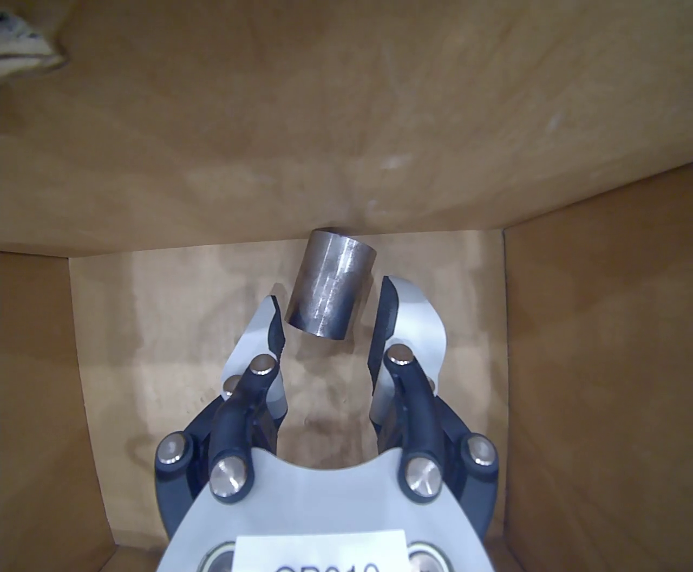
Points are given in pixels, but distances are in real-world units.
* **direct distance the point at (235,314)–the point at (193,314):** 6.5 cm
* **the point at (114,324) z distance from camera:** 39.7 cm
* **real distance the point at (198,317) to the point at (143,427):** 19.8 cm
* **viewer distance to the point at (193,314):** 39.1 cm
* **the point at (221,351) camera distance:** 39.1 cm
